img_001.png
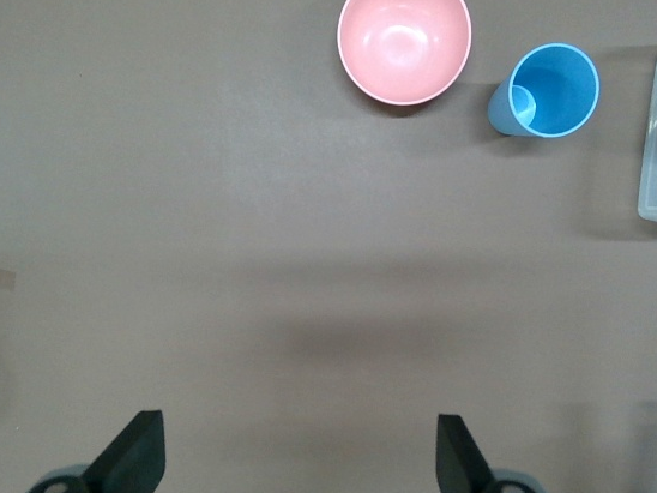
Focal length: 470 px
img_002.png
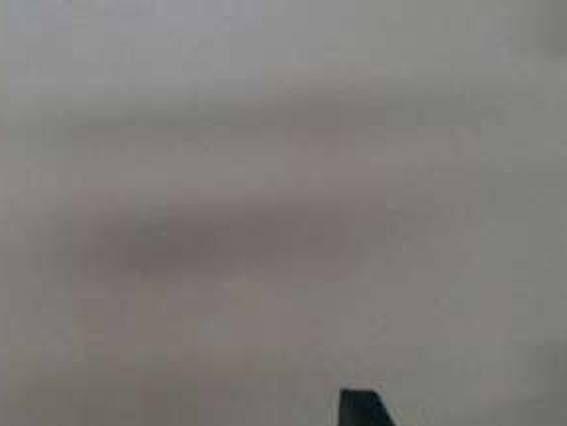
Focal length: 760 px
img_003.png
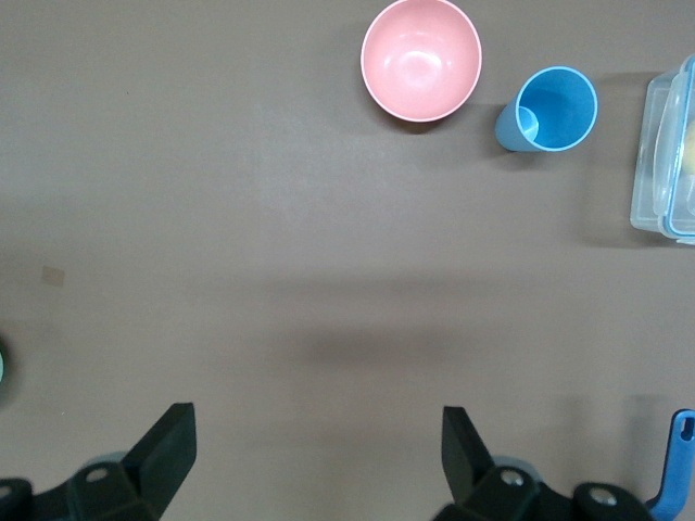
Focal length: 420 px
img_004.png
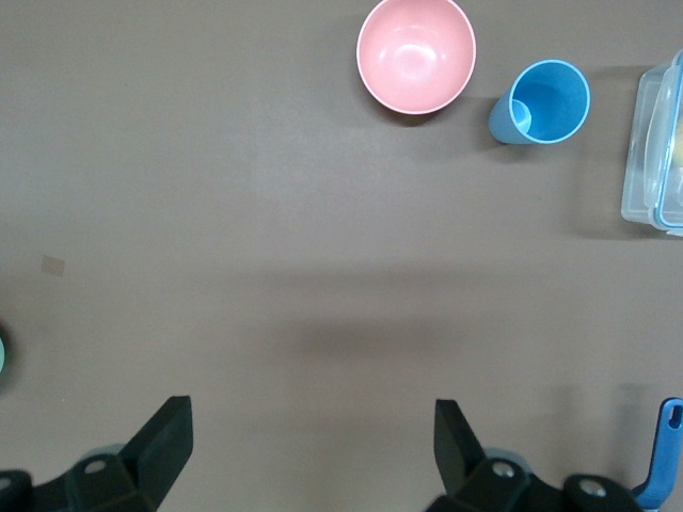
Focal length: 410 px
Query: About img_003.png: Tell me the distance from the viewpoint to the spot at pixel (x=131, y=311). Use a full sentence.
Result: The spot at pixel (x=131, y=311) has a depth from the camera of 55.7 centimeters.
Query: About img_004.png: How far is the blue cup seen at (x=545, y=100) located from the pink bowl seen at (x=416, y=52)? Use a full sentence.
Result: Between the blue cup seen at (x=545, y=100) and the pink bowl seen at (x=416, y=52), the distance is 16.3 centimeters.
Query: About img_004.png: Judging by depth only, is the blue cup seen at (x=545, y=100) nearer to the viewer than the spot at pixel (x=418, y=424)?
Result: Yes
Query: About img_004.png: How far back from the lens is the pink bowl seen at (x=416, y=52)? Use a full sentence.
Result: From where the picture was taken, the pink bowl seen at (x=416, y=52) is about 49.9 centimeters away.
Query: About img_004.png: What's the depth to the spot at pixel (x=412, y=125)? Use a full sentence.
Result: Relative to the camera, the spot at pixel (x=412, y=125) sits at a depth of 52.4 centimeters.
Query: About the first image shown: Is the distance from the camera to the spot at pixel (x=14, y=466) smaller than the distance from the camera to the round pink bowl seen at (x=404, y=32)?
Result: No
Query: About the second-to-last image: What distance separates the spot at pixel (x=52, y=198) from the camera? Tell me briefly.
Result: The spot at pixel (x=52, y=198) sits 53.9 centimeters from the camera.
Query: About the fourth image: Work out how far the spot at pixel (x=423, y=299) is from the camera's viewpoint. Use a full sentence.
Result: From where the picture was taken, the spot at pixel (x=423, y=299) is about 55.4 centimeters away.
